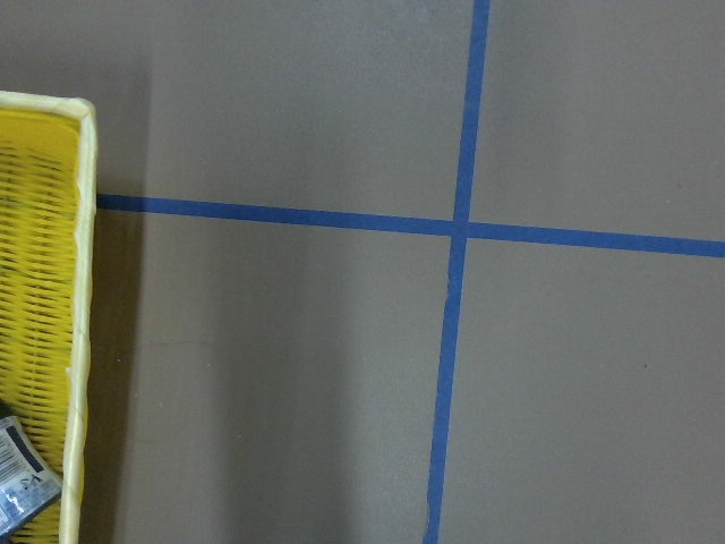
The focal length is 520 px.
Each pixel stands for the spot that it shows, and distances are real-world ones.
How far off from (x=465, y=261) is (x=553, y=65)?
0.14 metres

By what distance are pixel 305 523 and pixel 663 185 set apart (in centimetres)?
32.7

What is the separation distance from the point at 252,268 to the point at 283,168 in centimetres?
7.0

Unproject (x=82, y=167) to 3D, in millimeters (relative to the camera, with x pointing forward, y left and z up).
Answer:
(280, 150, 55)

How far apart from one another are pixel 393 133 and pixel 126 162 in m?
0.18

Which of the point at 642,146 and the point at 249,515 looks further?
the point at 249,515

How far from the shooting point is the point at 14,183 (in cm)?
34.9

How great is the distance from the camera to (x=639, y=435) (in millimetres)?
344

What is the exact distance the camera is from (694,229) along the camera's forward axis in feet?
1.10

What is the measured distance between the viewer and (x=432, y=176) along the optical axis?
34.3 cm

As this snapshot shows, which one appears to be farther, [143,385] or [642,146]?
[143,385]

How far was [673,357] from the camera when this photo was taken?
341 millimetres

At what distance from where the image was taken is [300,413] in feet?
1.17

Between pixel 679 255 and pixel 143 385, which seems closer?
pixel 679 255

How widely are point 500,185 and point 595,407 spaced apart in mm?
160

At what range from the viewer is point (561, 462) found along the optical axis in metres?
0.35

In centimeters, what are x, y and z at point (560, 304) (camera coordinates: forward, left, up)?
(34.3, -12.9, -2.2)

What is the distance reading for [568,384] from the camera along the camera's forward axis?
1.133 feet

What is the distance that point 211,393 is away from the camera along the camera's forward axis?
1.171 feet

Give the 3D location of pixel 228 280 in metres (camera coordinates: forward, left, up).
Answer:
(0.352, 0.090, -0.007)

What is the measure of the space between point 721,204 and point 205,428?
1.215 ft
